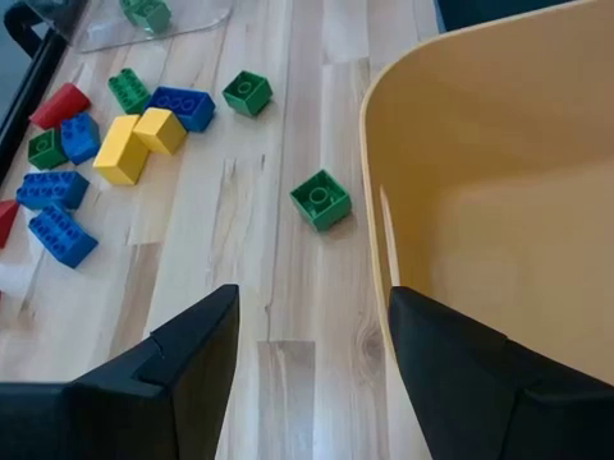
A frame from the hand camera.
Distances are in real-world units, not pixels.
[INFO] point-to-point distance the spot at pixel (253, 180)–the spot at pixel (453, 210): 6 in
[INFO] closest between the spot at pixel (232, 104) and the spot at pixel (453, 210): the spot at pixel (453, 210)
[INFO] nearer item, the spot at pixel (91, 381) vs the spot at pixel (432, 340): the spot at pixel (91, 381)
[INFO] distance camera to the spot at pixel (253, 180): 14 in
